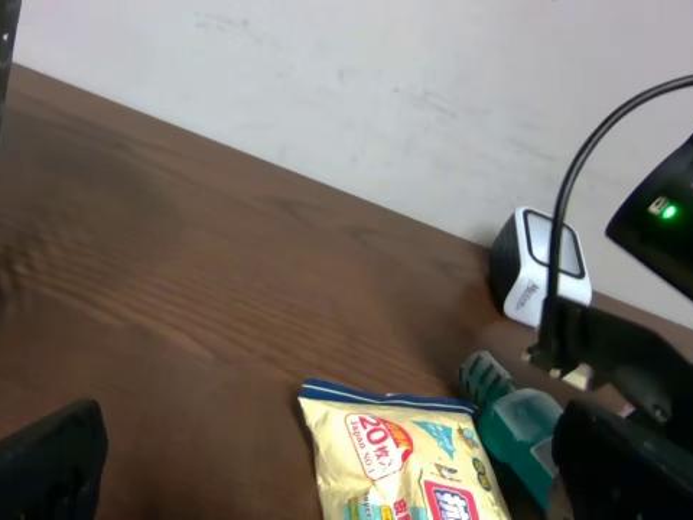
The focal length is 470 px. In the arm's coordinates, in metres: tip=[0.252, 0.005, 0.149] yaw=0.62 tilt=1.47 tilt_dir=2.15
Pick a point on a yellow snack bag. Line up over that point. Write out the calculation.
Yellow snack bag: pixel (402, 464)
Where the gripper would land: below the image
Error right in the image ≈ 0.096 m
Error up in the image ≈ 0.095 m
Image right, in the arm's axes = (cos(yaw), sin(yaw)) = (cos(0.62), sin(0.62)) = (0.814, 0.581)
Image up, in the arm's axes = (-sin(yaw), cos(yaw)) = (-0.581, 0.814)
Move = error right × image right + error up × image up = 0.096 × (0.814, 0.581) + 0.095 × (-0.581, 0.814) = (0.023, 0.133) m
Target = tip + move = (0.252, 0.005) + (0.023, 0.133) = (0.275, 0.138) m
Length of the move = √(0.023² + 0.133²) = 0.135 m
Lined up already (within 0.02 m)? 0.135 ≥ 0.02, so no
